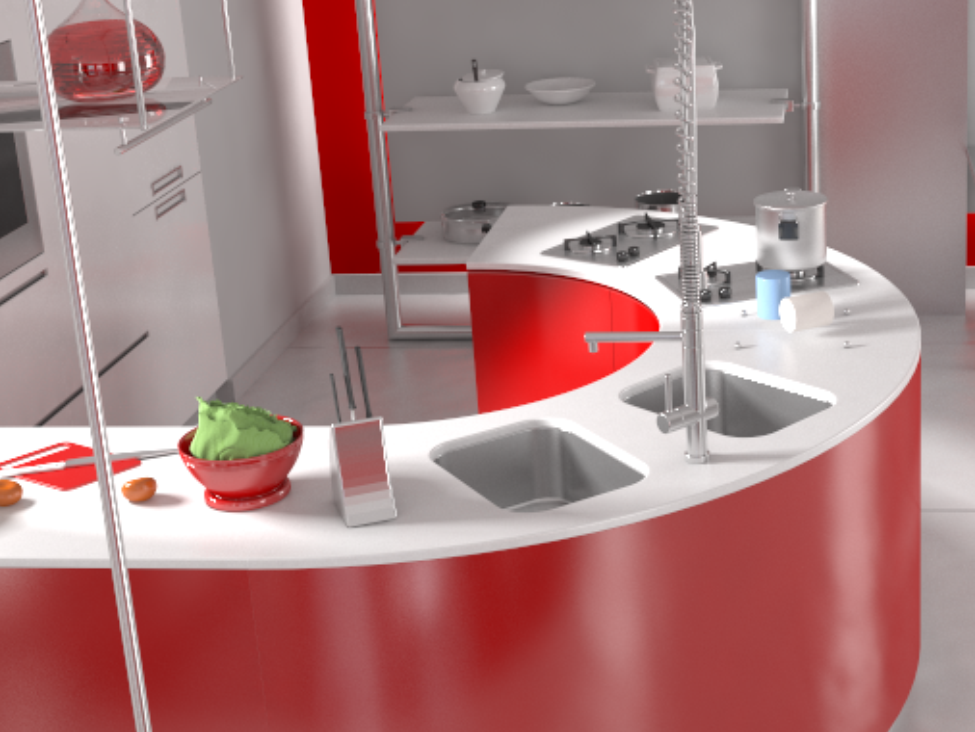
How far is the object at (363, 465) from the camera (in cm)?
309.6
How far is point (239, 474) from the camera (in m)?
3.133
